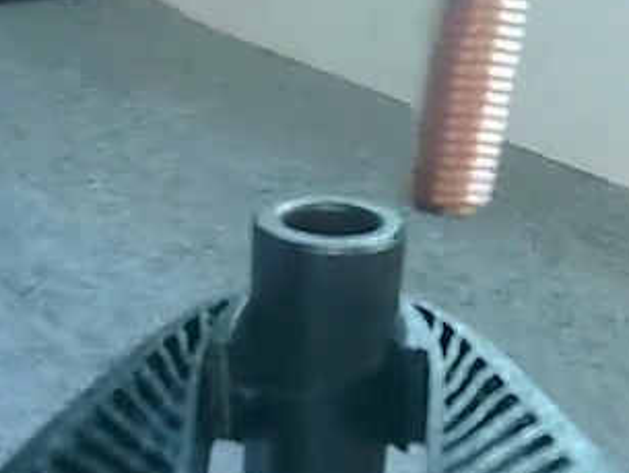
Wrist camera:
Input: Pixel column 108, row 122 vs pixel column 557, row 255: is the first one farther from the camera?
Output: yes
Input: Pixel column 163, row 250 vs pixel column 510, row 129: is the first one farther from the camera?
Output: no
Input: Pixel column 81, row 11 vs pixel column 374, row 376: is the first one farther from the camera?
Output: yes
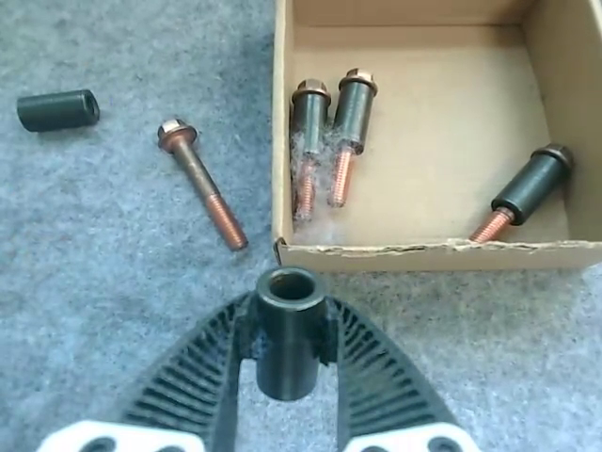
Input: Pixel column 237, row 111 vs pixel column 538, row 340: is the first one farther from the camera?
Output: yes
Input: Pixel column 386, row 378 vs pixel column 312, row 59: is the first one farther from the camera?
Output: no
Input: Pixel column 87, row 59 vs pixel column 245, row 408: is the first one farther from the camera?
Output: yes
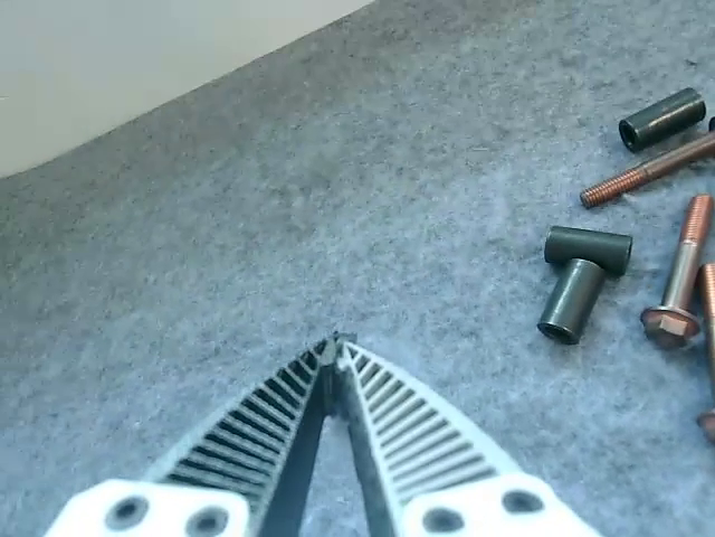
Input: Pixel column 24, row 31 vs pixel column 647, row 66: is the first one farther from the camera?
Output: yes
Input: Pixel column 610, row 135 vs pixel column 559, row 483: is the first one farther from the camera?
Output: yes
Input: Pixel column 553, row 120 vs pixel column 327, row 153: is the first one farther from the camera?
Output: no
